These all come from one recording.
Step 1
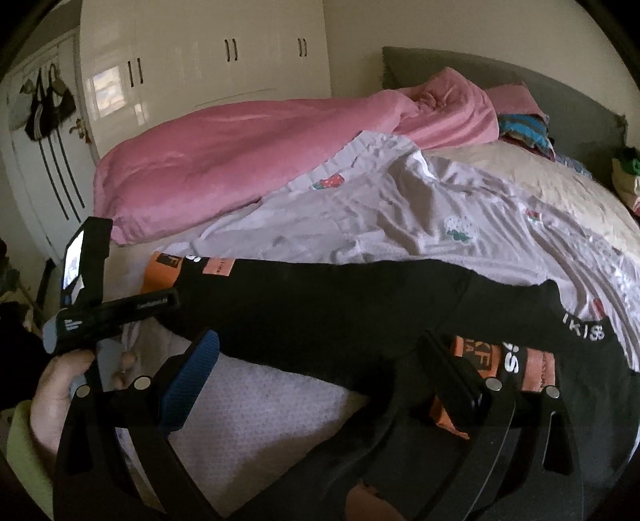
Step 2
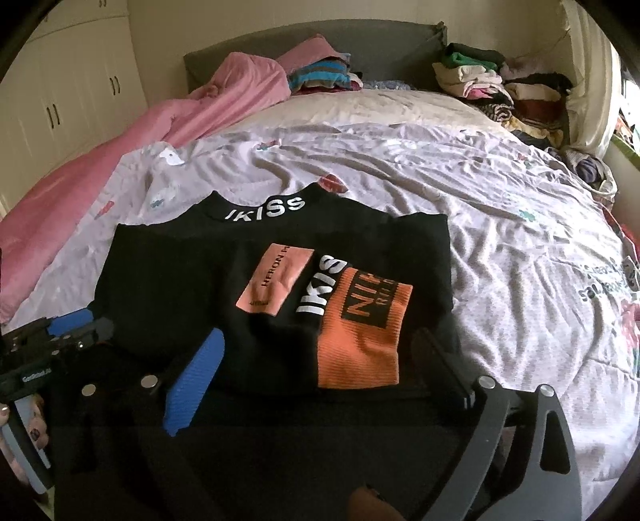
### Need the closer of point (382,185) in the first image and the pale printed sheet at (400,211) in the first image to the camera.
The pale printed sheet at (400,211) in the first image.

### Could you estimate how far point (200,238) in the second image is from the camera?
242 mm.

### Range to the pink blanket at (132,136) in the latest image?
522 mm.

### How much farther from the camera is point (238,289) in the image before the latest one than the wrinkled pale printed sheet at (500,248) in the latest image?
62 mm.

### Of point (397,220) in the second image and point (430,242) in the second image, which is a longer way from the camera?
Point (397,220) in the second image.

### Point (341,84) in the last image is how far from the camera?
1209 mm.

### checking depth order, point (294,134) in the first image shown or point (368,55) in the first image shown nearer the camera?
Point (294,134) in the first image shown.

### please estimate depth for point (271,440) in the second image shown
111 mm.

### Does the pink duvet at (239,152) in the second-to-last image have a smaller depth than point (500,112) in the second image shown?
Yes.

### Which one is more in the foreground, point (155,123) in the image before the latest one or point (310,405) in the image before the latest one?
Point (310,405) in the image before the latest one.

